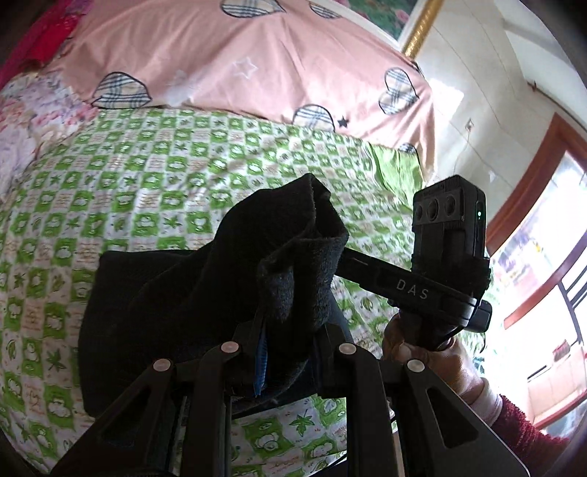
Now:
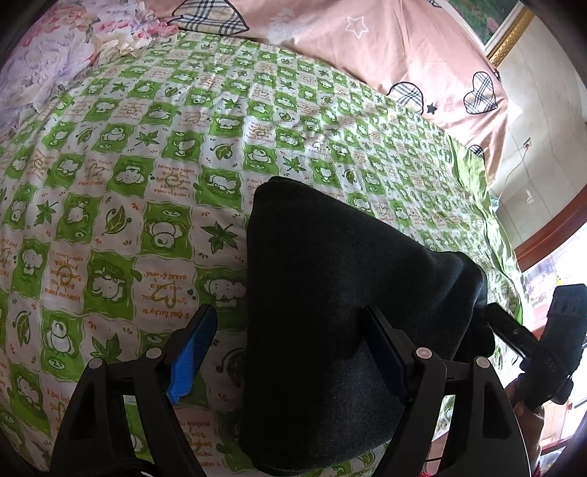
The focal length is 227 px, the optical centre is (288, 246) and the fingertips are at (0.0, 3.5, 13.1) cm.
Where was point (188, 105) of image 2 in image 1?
[99, 189]
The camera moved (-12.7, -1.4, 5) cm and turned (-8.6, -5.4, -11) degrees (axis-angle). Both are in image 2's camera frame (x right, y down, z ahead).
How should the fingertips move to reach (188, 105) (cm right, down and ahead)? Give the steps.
In image 1: (99, 189)
Lens distortion: too large to triangulate
Depth by eye ≈ 20.8 cm
Right of the camera ≈ -11.7 cm
Down from the camera ≈ -16.5 cm
From the fingertips = (right, down, depth) - fingertips = (-11.7, -16.5, 20.8) - (0.0, 3.5, 13.1) = (-11.7, -20.0, 7.7) cm
Between the fingers? no
